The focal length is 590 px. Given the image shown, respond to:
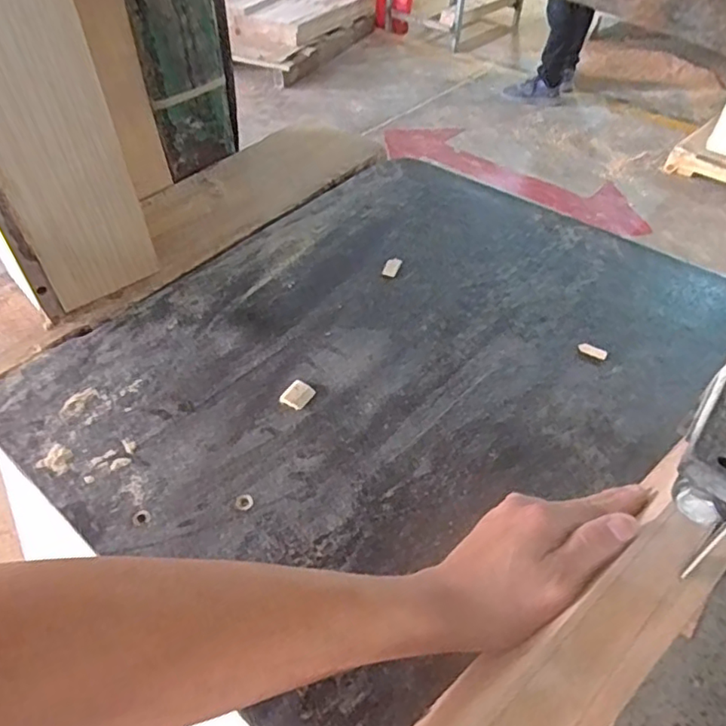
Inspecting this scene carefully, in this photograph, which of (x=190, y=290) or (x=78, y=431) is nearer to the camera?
(x=78, y=431)

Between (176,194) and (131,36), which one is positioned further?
(176,194)

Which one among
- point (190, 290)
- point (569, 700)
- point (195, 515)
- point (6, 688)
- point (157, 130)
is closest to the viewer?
point (6, 688)

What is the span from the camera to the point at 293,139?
75.5cm

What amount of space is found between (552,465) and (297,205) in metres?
0.40

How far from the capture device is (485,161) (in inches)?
89.68

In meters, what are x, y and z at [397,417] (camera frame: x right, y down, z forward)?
(0.027, 0.041, 0.447)

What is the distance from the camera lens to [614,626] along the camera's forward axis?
0.900 feet

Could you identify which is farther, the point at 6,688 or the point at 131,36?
the point at 131,36

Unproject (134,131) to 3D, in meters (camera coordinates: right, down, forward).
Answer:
(-0.249, -0.253, 0.639)

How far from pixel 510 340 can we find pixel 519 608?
26.1 cm

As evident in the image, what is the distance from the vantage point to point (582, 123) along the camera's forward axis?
96.78 inches

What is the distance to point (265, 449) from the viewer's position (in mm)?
431

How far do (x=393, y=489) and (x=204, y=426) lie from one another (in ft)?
0.50

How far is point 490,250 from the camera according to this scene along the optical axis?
23.32 inches

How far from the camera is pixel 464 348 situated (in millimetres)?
497

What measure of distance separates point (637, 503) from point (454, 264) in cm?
30.3

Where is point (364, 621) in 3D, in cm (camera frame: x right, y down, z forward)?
(0.1, 12.5, 28.4)

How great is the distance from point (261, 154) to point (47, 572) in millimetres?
607

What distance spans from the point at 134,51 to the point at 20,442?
0.41 meters

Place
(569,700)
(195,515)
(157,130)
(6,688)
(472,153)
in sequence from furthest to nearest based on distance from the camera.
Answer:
1. (472,153)
2. (157,130)
3. (195,515)
4. (569,700)
5. (6,688)

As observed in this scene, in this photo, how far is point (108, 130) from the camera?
1.626 feet

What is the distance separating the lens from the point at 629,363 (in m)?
0.48
